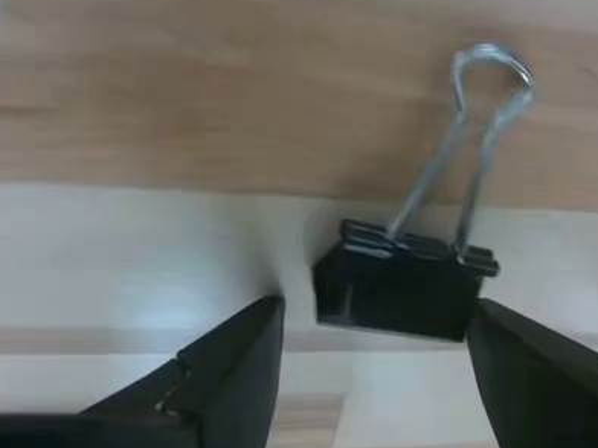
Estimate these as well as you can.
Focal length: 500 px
i need the depth for the point at (x=394, y=182)
Tell me briefly.
It's roughly 9.6 centimeters from the lens.
I want to know how far the point at (x=109, y=183) is from the camera. Tell me briefly.
The camera is 9.1 centimeters from the point at (x=109, y=183).
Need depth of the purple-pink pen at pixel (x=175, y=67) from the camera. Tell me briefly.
I don't see any purple-pink pen in this image.
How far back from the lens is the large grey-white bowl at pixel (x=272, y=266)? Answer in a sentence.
I can't answer that: there isn't a large grey-white bowl in the photo.
